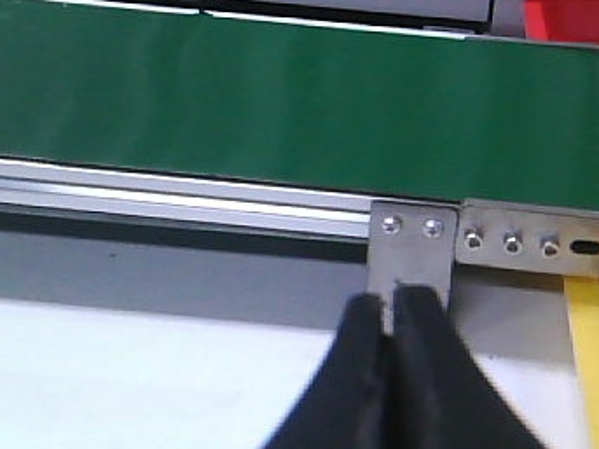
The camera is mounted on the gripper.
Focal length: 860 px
Is the fingertip distance to the green conveyor belt shorter than 13 cm?
a) No
b) Yes
Answer: a
